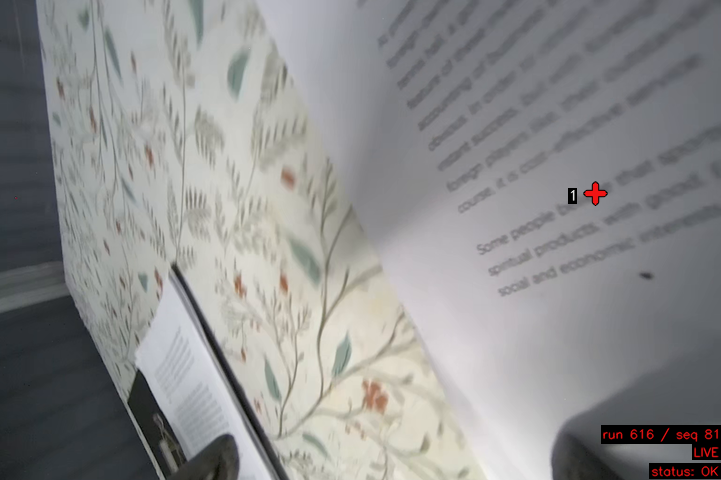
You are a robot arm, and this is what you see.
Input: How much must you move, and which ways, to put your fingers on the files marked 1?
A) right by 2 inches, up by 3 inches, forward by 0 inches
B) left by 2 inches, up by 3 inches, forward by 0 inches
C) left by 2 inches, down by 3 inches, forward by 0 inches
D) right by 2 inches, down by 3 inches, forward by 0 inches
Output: A
